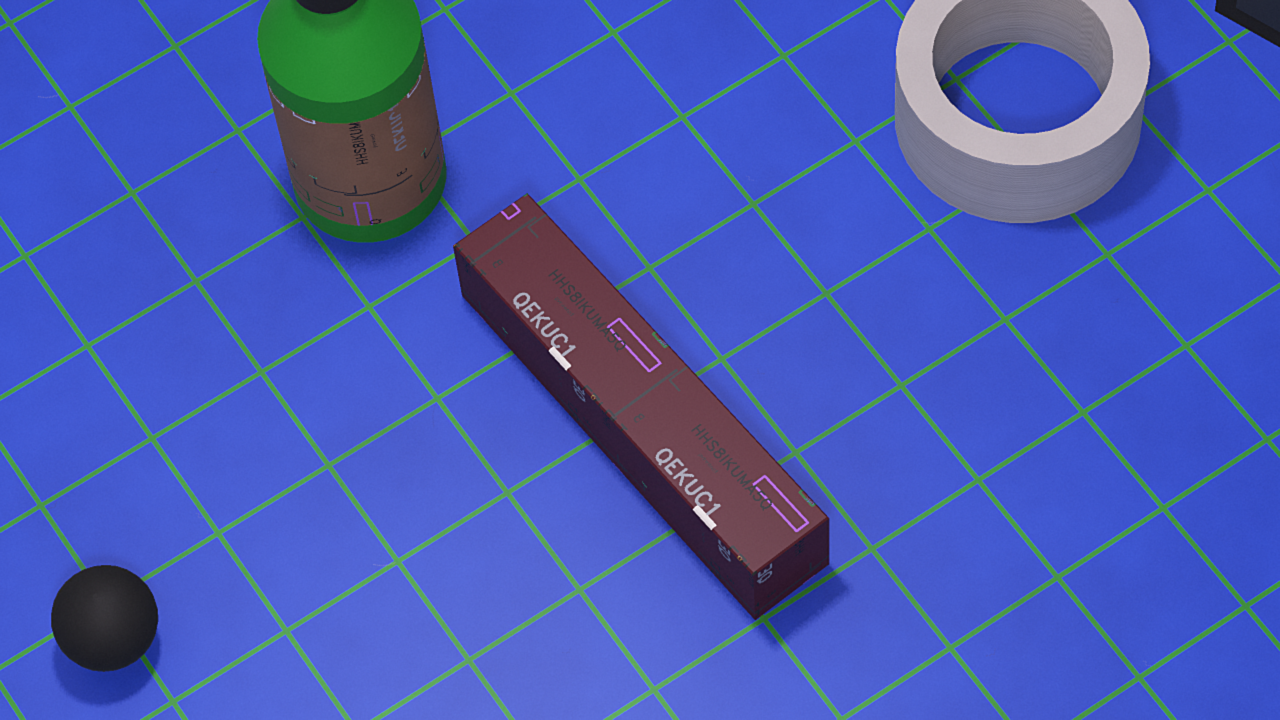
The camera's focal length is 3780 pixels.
depth of the ball at [104, 618] (feet): 4.9
distance camera to pixel [723, 17] (feet): 5.5
dist pixel [1058, 415] to the ball at [104, 618] (feet): 1.3
Euclidean distance the box at [643, 406] to pixel [110, 665] (feet): 0.8
